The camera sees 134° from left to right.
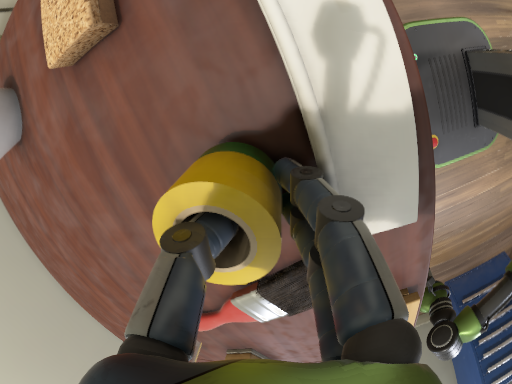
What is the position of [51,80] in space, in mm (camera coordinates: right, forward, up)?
(-199, 125, 109)

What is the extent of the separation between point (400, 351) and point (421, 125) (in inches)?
5.15

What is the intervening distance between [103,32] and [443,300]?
660mm

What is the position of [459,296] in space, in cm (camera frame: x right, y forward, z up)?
(146.3, 94.6, -75.1)

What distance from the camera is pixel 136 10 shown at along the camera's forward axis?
9.5 cm

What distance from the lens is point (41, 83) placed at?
0.127m

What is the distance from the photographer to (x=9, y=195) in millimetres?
252

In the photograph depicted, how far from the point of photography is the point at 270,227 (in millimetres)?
89

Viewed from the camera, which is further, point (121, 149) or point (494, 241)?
point (494, 241)

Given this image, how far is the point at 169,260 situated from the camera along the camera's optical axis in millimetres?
70

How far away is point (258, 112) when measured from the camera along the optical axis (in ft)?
0.400

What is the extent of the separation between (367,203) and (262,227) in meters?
0.069

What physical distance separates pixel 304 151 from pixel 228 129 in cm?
4.8

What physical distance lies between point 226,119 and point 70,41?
12.8 centimetres

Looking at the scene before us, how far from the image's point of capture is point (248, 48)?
0.104 metres

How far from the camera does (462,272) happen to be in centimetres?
105.4

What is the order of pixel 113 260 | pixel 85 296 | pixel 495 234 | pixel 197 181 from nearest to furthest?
pixel 197 181 < pixel 113 260 < pixel 85 296 < pixel 495 234

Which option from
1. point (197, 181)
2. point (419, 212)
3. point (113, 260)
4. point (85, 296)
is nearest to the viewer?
point (197, 181)

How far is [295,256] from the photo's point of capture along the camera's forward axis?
17.1 centimetres

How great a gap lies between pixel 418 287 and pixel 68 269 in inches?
22.56

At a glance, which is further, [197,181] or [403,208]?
[403,208]

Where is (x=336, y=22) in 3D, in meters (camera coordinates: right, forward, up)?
(0.037, 0.074, 0.078)
